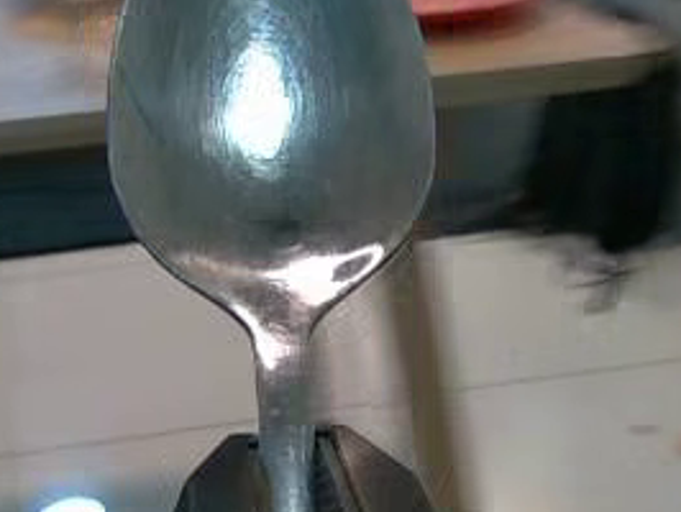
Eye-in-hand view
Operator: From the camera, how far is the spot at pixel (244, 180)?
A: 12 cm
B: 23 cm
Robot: A
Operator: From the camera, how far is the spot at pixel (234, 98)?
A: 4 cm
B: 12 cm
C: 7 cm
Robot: B
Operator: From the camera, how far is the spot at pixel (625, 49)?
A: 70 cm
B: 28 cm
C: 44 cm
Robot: A
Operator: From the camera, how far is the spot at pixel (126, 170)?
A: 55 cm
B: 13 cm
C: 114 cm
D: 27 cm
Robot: B
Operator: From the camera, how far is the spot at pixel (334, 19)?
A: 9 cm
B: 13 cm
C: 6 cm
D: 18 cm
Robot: B
